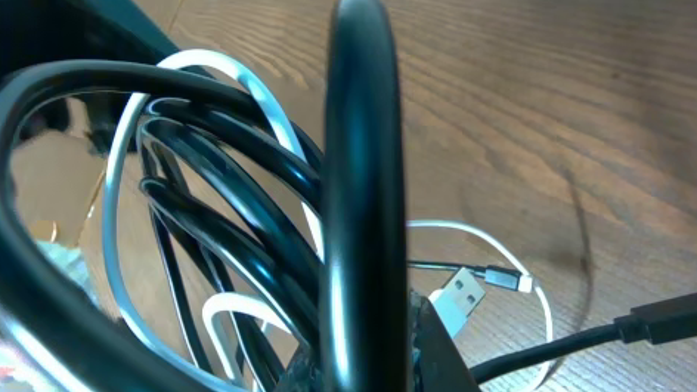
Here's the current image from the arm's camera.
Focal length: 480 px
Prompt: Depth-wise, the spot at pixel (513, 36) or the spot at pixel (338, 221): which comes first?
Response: spot at pixel (338, 221)

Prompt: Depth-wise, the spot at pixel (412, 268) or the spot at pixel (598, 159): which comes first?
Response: spot at pixel (598, 159)

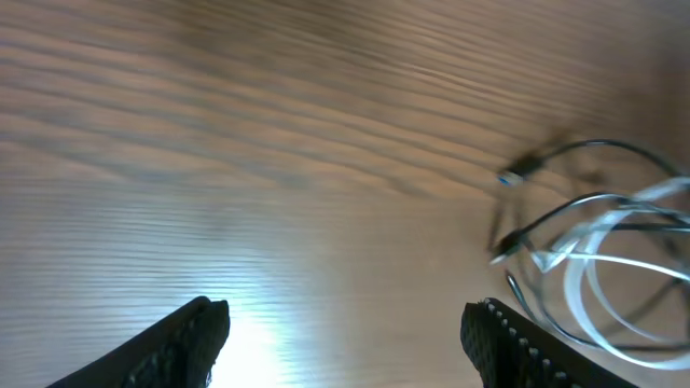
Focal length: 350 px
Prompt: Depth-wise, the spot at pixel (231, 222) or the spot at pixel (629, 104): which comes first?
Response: spot at pixel (231, 222)

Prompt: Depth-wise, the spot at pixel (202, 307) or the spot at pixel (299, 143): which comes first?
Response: spot at pixel (202, 307)

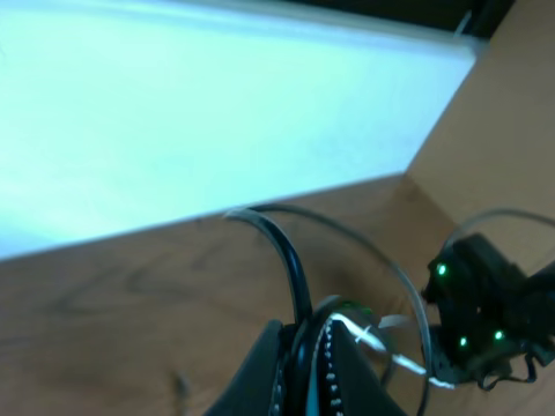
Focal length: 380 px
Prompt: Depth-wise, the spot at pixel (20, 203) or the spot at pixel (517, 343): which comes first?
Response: spot at pixel (517, 343)

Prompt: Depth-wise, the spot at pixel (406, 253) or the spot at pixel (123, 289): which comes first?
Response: spot at pixel (123, 289)

